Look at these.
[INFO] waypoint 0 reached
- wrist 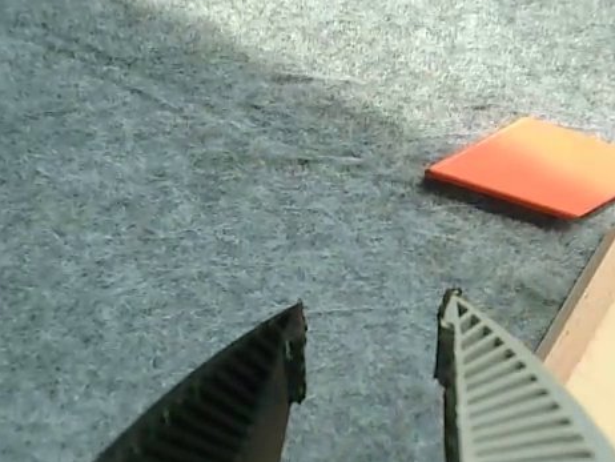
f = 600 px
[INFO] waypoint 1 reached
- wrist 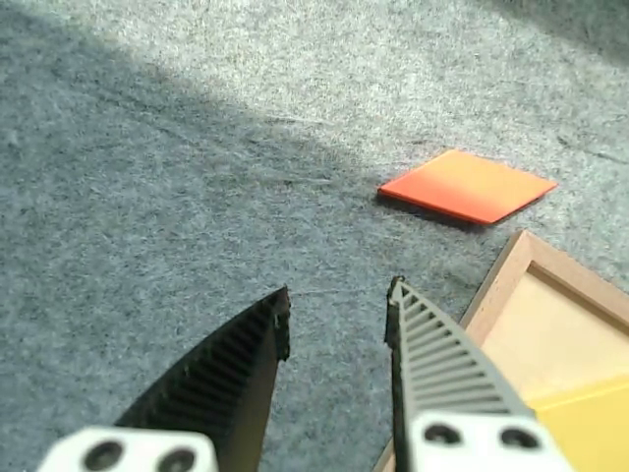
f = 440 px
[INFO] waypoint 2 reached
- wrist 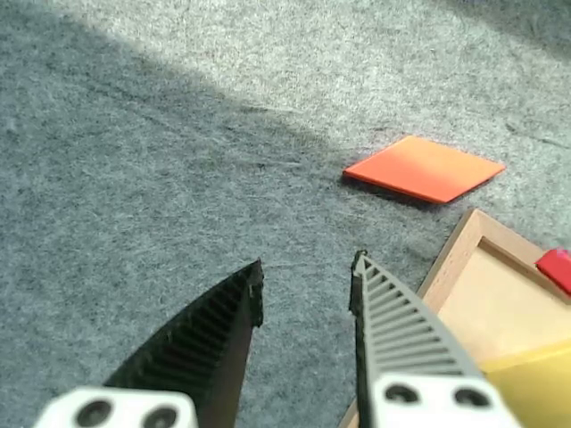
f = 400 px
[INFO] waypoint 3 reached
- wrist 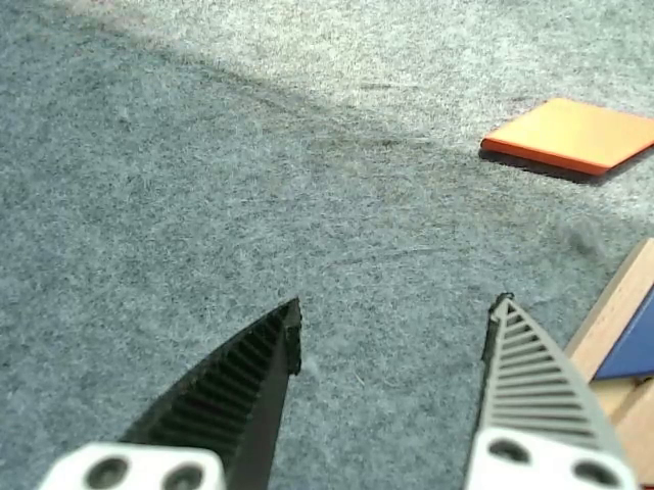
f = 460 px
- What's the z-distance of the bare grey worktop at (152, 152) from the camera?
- 19.2 cm
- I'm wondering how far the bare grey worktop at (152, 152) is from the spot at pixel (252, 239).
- 5.7 cm
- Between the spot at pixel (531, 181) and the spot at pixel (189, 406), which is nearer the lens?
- The spot at pixel (189, 406)
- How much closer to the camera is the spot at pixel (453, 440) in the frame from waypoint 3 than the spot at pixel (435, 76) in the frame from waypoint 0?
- 2.6 cm
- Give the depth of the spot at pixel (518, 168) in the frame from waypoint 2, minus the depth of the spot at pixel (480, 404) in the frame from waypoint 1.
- 11.6 cm
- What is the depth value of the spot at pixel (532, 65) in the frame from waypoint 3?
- 19.7 cm
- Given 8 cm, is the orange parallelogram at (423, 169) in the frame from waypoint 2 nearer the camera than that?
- No
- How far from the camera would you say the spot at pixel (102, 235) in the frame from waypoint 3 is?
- 18.4 cm
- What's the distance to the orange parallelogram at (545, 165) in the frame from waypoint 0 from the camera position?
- 17.9 cm
